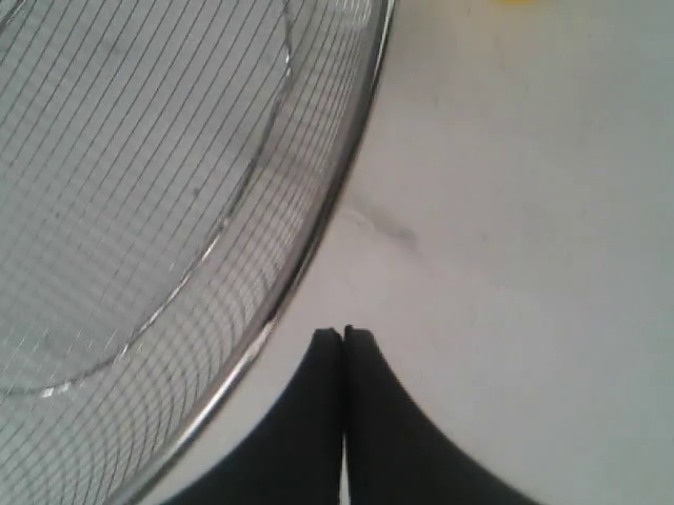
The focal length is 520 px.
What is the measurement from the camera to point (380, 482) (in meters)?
0.06

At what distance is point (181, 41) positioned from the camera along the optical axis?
0.21 meters

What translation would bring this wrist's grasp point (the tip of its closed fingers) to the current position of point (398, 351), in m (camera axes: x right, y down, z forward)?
(0.024, 0.018, 0.091)

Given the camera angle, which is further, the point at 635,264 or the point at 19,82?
the point at 19,82

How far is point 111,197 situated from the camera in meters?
0.22

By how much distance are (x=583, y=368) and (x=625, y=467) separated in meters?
0.04

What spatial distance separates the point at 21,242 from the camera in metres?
0.23

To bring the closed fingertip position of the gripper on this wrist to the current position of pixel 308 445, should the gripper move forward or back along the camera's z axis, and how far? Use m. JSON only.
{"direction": "back", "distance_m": 0.047}

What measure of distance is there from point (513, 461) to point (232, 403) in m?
0.12

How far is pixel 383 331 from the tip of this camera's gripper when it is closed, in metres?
0.09

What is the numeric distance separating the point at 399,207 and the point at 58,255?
14.7 centimetres

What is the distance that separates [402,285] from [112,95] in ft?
0.47

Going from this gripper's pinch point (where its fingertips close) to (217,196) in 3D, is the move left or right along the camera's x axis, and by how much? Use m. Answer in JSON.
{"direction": "left", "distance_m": 0.050}

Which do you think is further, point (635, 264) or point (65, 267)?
point (65, 267)

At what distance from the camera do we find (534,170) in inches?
7.74

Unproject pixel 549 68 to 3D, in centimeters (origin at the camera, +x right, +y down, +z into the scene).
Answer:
(8.1, -6.0, 19.7)

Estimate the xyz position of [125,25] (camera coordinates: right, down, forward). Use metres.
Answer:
(-0.085, -0.083, 0.213)

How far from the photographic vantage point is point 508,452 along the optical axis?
203 millimetres

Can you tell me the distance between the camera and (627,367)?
192 millimetres

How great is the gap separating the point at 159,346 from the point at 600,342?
17.3cm

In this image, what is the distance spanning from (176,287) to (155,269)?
0.01 metres

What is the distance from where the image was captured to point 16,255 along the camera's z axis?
225 millimetres

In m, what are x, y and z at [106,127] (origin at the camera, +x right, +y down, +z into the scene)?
(-0.095, -0.042, 0.217)

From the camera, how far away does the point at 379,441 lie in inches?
2.89
